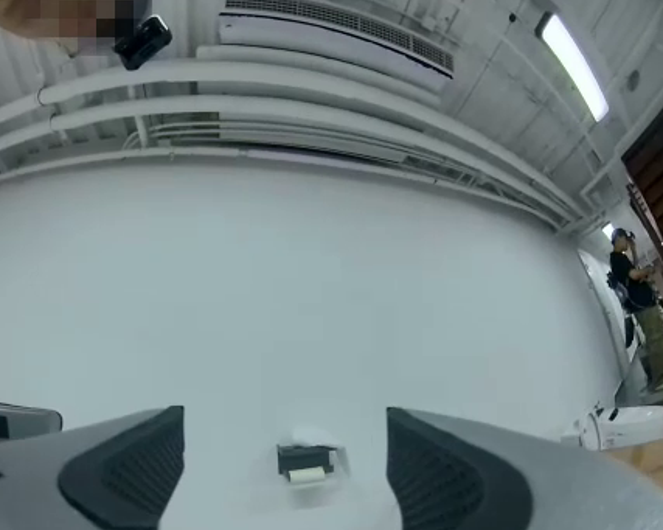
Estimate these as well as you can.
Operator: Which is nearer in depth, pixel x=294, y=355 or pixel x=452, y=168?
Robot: pixel x=294, y=355
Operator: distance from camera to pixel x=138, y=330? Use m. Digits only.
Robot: 0.617
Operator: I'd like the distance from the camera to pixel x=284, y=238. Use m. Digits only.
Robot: 1.065
